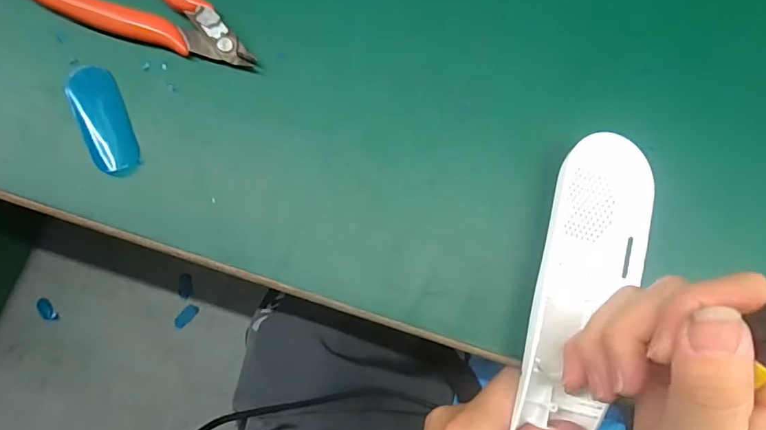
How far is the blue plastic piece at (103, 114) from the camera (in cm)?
25.1
